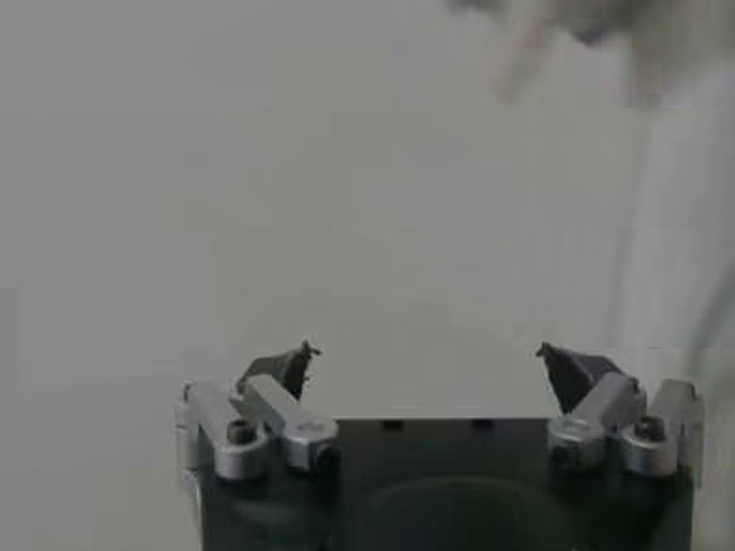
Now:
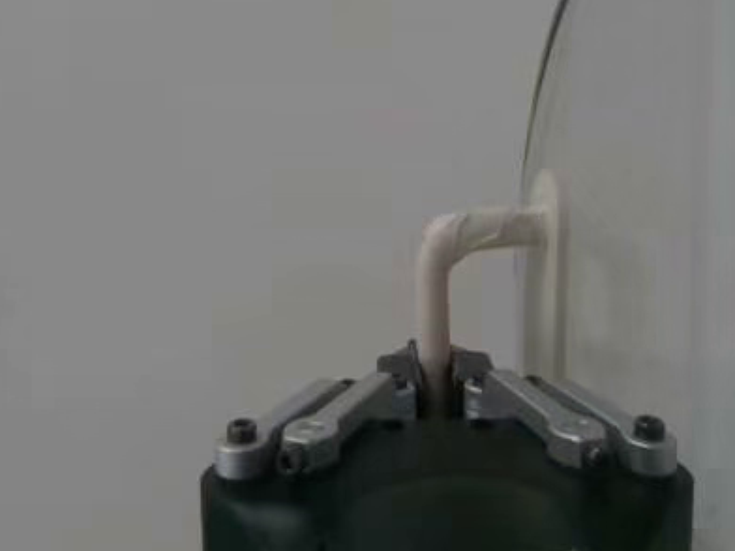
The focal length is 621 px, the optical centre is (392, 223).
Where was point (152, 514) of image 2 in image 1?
[63, 508]
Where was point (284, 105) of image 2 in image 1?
[247, 163]
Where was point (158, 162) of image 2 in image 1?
[126, 192]
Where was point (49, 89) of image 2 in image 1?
[38, 110]
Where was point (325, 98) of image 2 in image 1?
[283, 162]
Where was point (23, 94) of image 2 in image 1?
[13, 111]
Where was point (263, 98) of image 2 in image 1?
[230, 153]
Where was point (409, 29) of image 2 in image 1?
[365, 117]
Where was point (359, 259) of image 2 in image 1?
[289, 305]
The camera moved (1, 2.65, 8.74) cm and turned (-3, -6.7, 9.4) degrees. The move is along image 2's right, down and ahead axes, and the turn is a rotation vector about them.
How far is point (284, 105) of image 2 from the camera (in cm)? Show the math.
Same point in image 1: (247, 163)
Lens distortion: small
Without the rotation = (247, 163) rotated by (3, 6.7, -9.4) degrees = (311, 150)
Parallax in y = 150 - 105 = 45 px
Pixels from centre = 150 - 223 = -73 px
Depth = (focal length * move down - pixels from centre * move ahead) / parallax = (621 * 2.65 - (-73) * 8.74) / 45 = (1645.65 - (-638.02)) / 45 = 2283.67 / 45 = 50.7 cm
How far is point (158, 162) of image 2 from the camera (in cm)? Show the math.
Same point in image 1: (126, 192)
Lens distortion: small
Without the rotation = (126, 192) rotated by (3, 6.7, -9.4) degrees = (203, 198)
Parallax in x = 203 - 158 = 45 px
Pixels from centre = 203 - 392 = -189 px
Depth = (focal length * move right - pixels from centre * move ahead) / parallax = (621 * 1 - (-189) * 8.74) / 45 = (621 - (-1651.86)) / 45 = 2272.86 / 45 = 50.5 cm
